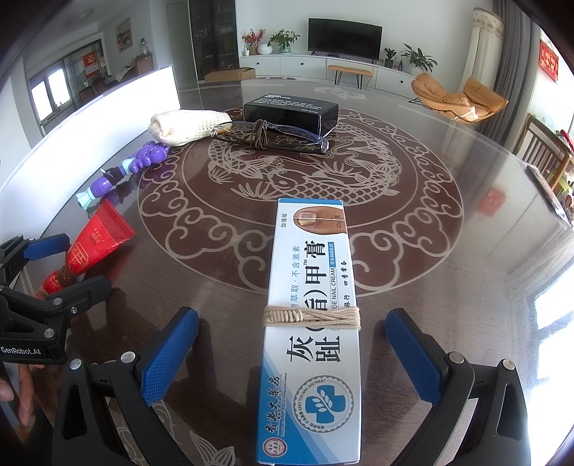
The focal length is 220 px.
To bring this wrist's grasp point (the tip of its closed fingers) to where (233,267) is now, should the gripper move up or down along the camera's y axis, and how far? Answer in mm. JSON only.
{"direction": "up", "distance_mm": 23}

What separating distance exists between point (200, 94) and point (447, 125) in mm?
570

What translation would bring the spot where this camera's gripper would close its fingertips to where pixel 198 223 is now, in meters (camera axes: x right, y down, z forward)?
(-0.070, -0.053, 0.027)

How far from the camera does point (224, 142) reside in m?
0.232

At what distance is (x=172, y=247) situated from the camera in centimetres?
14.3

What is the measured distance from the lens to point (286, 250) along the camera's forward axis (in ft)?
0.372

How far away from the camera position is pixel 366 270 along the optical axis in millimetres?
132

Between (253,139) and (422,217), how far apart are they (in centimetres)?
19.4

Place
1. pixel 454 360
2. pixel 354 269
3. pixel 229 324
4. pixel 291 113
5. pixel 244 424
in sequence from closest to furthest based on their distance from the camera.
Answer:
pixel 454 360
pixel 244 424
pixel 229 324
pixel 354 269
pixel 291 113

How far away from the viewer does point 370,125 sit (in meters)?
0.267

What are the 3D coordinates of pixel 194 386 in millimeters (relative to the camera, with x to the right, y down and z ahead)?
(-50, 73, 91)

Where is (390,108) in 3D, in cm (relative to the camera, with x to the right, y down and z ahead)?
(19.5, -26.9, 33.8)

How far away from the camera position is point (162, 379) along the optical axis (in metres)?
0.063

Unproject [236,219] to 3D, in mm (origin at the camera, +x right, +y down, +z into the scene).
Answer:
(-39, -19, 157)

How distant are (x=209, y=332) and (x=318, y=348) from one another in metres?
0.062

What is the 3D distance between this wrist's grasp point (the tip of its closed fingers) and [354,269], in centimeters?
4.5

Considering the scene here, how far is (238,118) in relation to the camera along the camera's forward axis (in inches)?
10.95

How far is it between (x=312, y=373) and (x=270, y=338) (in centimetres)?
2.3

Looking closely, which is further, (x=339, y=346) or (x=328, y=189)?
(x=328, y=189)

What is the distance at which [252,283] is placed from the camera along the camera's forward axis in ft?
0.419

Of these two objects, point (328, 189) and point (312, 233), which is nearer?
point (312, 233)

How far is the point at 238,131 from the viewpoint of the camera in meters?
0.249

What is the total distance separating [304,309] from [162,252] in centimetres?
11.2

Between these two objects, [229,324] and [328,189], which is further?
[328,189]

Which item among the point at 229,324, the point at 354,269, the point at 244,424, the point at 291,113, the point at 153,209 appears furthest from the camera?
the point at 291,113

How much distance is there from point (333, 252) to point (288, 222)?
3.1 cm

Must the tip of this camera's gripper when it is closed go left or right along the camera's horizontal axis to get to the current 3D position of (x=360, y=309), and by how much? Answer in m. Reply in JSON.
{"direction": "right", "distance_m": 0.038}
